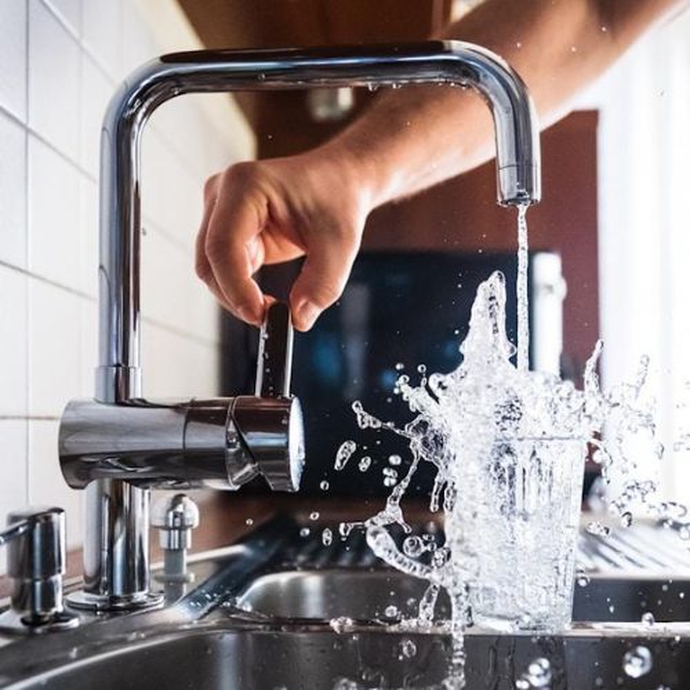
**Question:** What's the depth of the faucet lever at x=275, y=353 in this frame? Tell me briefly.
**Answer:** About 95.8 cm from the camera.

**Question:** What's the distance from my viewpoint to the faucet handle at x=273, y=407? Tell me briefly.
**Answer:** Looks like 89.0 cm.

**Question:** Less than 50 cm from the camera: is that where the clear glass tumbler at x=520, y=533 is? Write 1 for yes and 0 for no.
**Answer:** 0

**Question:** Report the depth value at the chrome fixture on counter at x=222, y=427. Tell me briefly.
**Answer:** I'd say 88.6 cm.

**Question:** Camera distance of the spot at pixel x=258, y=406? Tell me briefly.
**Answer:** Depth: 89.1 cm.

**Question:** the spot at pixel x=554, y=443 further than 160 cm from cam
Write 1 for yes and 0 for no.
**Answer:** 0

**Question:** Where along the depth axis is the spot at pixel x=261, y=316, counting from the camera? Tell me briefly.
**Answer:** Roughly 98.8 cm from the viewpoint.

